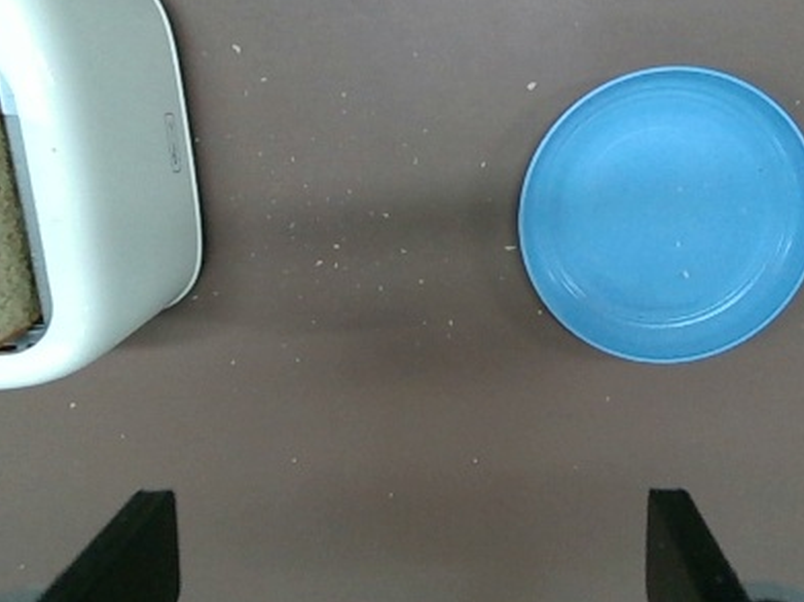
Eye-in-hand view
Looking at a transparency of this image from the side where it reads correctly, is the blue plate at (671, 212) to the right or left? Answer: Right.
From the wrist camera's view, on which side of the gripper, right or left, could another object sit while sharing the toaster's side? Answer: Left.
